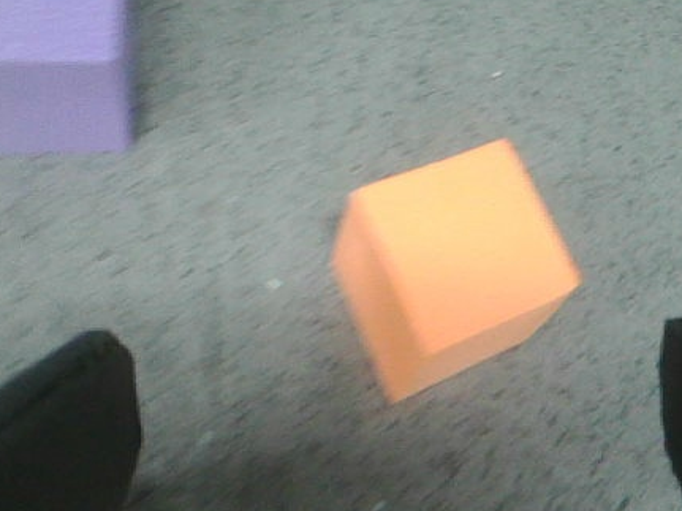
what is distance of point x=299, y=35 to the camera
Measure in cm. Roughly 35.4cm.
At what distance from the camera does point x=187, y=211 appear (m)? Roughly 0.311m.
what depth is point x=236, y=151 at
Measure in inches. Roughly 12.8in.
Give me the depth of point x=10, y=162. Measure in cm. Roughly 31.0cm.
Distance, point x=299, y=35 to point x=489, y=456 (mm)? Roughly 201mm.
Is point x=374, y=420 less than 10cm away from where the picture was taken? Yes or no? No.
